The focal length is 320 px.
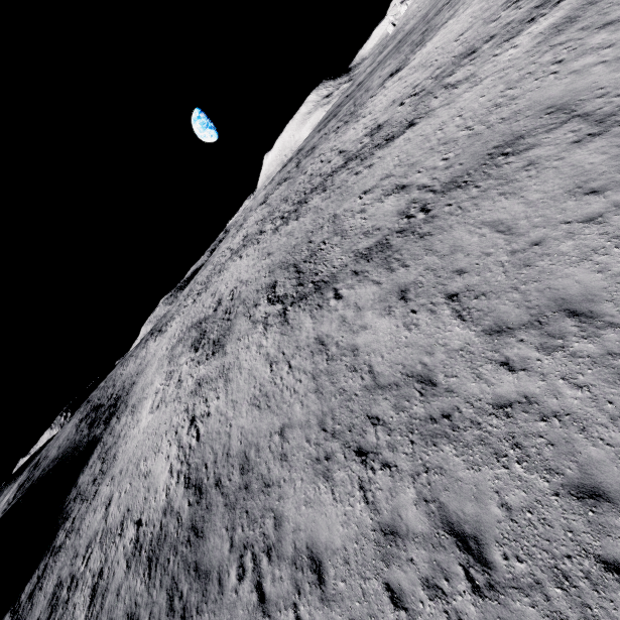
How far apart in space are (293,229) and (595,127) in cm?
2244

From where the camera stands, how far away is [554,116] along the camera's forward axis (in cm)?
1220

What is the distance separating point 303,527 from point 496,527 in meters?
5.40

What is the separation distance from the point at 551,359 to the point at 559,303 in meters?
1.59

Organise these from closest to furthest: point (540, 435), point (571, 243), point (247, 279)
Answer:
point (540, 435), point (571, 243), point (247, 279)

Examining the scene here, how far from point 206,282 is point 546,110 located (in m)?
52.6

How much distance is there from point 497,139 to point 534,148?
2.49 metres

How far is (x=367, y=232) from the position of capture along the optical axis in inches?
711

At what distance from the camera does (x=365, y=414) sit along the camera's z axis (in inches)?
410

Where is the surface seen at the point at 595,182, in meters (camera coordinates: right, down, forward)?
(8.32, -3.71, 9.37)

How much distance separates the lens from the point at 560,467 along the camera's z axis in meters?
6.26

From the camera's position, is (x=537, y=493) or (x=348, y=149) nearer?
(x=537, y=493)

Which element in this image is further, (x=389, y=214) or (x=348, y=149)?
(x=348, y=149)

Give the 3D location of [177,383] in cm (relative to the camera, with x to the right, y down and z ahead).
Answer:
(-1162, 646, 2840)

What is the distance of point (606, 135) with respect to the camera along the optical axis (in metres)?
10.0

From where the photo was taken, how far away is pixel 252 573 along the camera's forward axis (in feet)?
32.2

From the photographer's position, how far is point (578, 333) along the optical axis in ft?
24.4

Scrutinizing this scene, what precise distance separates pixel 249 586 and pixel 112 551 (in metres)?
12.7

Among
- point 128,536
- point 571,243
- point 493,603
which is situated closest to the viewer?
point 493,603

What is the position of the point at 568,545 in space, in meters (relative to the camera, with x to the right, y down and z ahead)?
(4.48, 4.09, 5.57)

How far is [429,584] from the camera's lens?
21.7ft

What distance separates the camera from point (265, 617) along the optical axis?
28.4 feet

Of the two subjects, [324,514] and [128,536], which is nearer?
[324,514]
